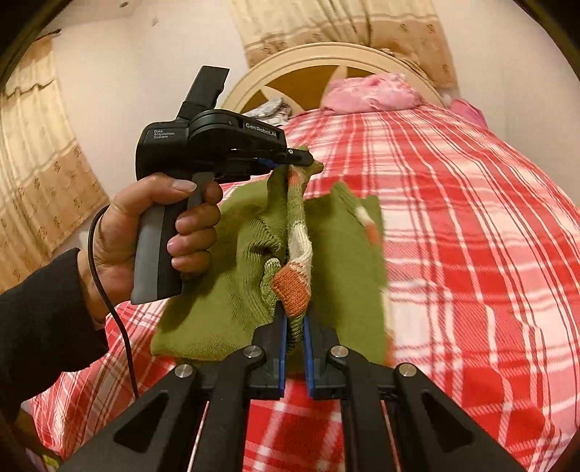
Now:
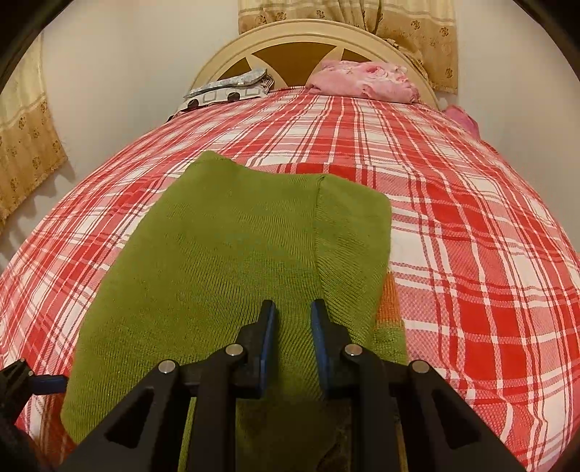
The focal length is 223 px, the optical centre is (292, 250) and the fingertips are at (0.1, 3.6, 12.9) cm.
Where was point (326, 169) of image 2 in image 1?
[341, 179]
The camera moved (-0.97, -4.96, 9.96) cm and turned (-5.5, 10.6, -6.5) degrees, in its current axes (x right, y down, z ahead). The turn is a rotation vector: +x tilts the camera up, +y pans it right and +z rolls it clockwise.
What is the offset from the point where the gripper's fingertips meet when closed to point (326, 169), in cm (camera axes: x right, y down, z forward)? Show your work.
In image 1: (341, 179)
Lens distortion: too large to triangulate
Depth ≈ 25.8 cm
Right of the camera ≈ 4.2 cm
Down from the camera ≈ -9.9 cm
From the fingertips = (right, down, depth) - fingertips = (4.2, -9.9, 25.8) - (0.1, 3.6, 12.9) = (4.1, -13.5, 12.9) cm
Between the fingers? no
